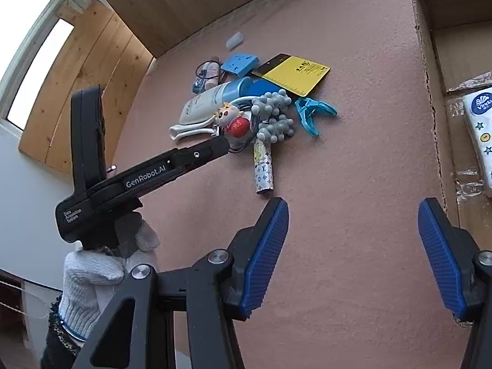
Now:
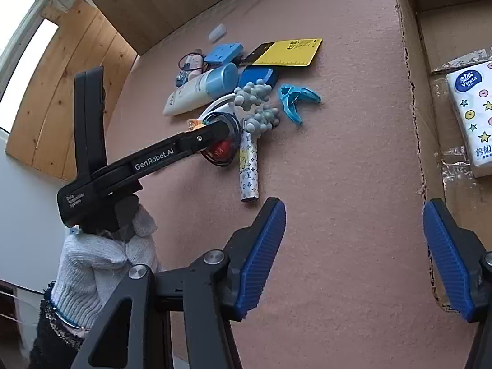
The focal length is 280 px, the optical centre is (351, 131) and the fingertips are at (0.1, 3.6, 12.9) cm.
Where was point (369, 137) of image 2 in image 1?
[383, 152]
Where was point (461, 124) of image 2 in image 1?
[476, 146]
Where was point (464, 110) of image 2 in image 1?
[480, 133]
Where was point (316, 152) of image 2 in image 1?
[332, 164]
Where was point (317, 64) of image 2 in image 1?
[334, 78]
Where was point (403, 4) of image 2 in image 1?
[421, 24]
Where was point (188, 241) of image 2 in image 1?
[203, 245]
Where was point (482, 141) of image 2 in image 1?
out of view
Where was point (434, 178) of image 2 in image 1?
[449, 197]
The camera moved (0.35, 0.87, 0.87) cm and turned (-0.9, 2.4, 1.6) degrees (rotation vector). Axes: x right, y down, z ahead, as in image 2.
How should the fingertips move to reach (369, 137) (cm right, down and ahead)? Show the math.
Match in image 1: (383, 152)
Lens distortion: small
Corrected for the turn = (383, 152) rotated by (0.9, -2.4, -1.6) degrees = (372, 147)
Disparity in y = 147 − 137 = 10 px
Pixels from centre = 147 − 131 = 16 px
Depth = (focal length × move down − pixels from centre × move ahead) ÷ disparity = (280 × 0.87 − 16 × 0.87) ÷ 10 = (243.6 − 13.92) ÷ 10 = 229.68 ÷ 10 = 23.0 cm
Right of the camera = (x − centre x) × depth ÷ focal length = (369 − 351) × 23.0 ÷ 280 = 1.5 cm
Down from the camera = (y − centre y) × depth ÷ focal length = (137 − 131) × 23.0 ÷ 280 = 0.5 cm
Offset = (right, down, depth) − fingertips = (1.5, 0.5, 23.0) − (0.1, 3.6, 12.9) = (1.4, -3.1, 10.1) cm
If I closed now, would that point be between the fingertips? no
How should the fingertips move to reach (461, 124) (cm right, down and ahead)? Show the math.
Match in image 1: (476, 146)
Lens distortion: too large to triangulate
Depth ≈ 16.8 cm
Right of the camera ≈ 7.0 cm
Down from the camera ≈ -0.4 cm
Offset = (right, down, depth) − fingertips = (7.0, -0.4, 16.8) − (0.1, 3.6, 12.9) = (6.9, -4.0, 3.9) cm
If I closed now, would that point be between the fingertips? no
